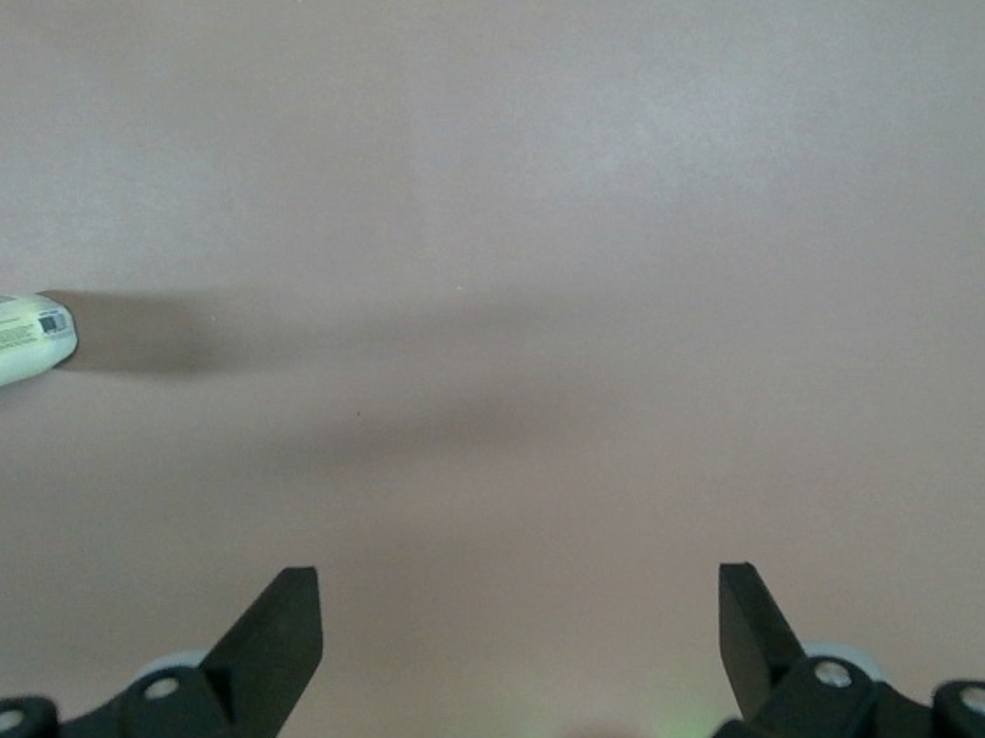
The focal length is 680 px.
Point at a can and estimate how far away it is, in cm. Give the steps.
Location: (30, 339)
Edge pixels: (39, 295), (39, 374)
Span in the image = 374 - 295 = 79 px
True span ~ 7.1 cm
Distance from the camera = focal length * true span / span in the image = 680 * 7.1 / 79 = 61.1 cm
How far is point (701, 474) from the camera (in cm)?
65.3
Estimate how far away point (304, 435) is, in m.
0.645
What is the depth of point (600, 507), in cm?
65.9
